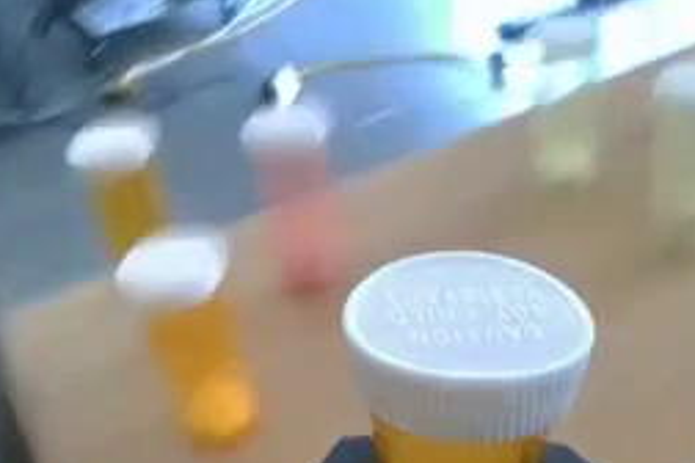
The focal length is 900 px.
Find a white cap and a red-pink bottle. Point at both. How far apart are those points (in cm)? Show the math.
White cap: at (470, 332), depth ≈ 9.4 cm
Red-pink bottle: at (288, 128), depth ≈ 29.2 cm
Offset in the image plane ≈ 8.0 cm
Depth offset = 29.2 - 9.4 = 19.8 cm
Straight-line distance = √(offset in the image plane² + depth offset²) = √(8.0² + 19.8²) = 21.4 cm
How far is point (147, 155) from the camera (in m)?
0.29
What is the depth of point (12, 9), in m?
2.90
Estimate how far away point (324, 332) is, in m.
0.31
